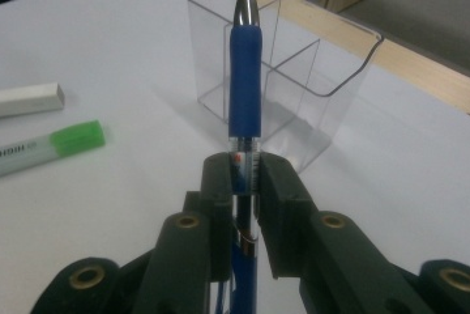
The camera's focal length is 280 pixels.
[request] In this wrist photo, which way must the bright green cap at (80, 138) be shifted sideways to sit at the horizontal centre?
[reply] right
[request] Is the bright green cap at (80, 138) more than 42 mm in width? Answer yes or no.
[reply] No
